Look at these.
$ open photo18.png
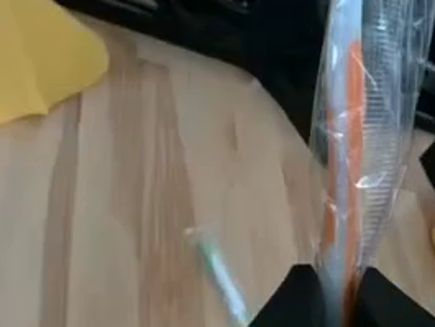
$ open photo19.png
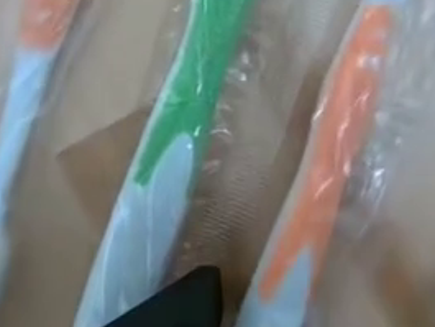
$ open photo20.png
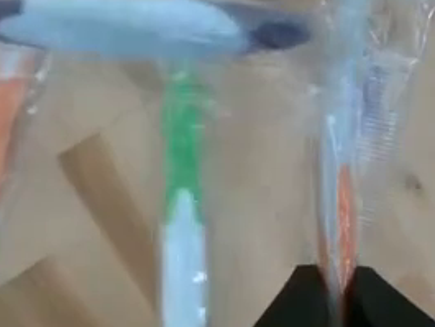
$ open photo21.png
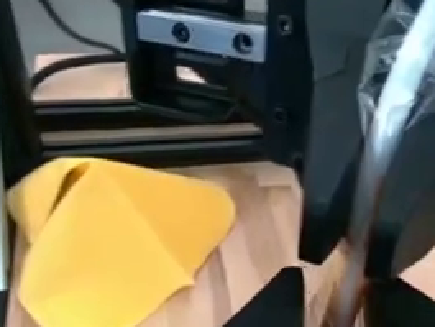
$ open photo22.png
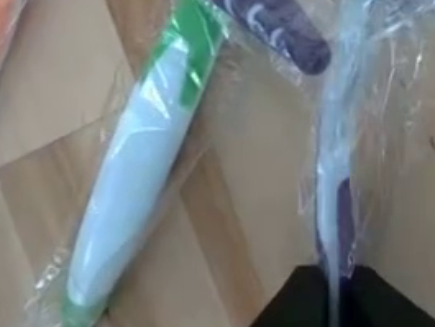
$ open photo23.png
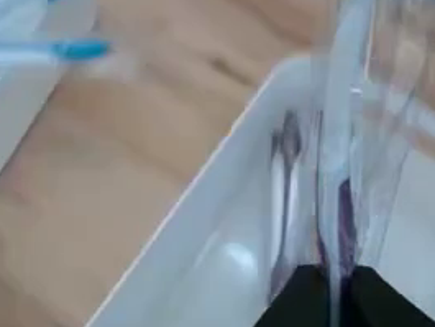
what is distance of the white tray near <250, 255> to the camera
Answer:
About 29.6 centimeters.
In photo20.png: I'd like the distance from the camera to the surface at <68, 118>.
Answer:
The surface at <68, 118> sits about 18.3 centimeters away.
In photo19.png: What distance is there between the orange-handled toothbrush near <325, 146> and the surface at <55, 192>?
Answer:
Somewhere around 5.1 centimeters.
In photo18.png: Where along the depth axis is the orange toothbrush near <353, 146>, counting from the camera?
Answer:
It's about 9.6 centimeters away.
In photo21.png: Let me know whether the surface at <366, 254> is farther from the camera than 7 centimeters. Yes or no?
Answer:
yes
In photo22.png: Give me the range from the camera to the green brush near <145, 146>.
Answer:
Maybe 8.8 centimeters.
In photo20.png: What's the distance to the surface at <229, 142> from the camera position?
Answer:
About 18.6 centimeters.
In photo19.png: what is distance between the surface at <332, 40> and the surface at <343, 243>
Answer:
Around 3.8 centimeters, point to point.
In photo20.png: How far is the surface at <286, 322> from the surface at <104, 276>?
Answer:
That's roughly 10.9 centimeters.
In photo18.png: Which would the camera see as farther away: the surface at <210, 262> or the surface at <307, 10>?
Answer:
The surface at <210, 262> is more distant.
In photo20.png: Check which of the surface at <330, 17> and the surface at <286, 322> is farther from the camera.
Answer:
The farther one is the surface at <330, 17>.
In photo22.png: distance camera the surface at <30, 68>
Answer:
9.6 centimeters.
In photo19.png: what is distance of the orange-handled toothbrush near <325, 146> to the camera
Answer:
The camera is 9.7 centimeters from the orange-handled toothbrush near <325, 146>.
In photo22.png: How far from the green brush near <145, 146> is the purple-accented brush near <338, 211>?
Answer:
It comes to 3.3 centimeters.
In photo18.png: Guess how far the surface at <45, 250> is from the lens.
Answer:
The surface at <45, 250> sits about 33.8 centimeters away.
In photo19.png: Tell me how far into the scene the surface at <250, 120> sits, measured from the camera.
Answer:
I'd say 10.0 centimeters.
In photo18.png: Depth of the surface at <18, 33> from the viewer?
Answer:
Estimated at 36.1 centimeters.
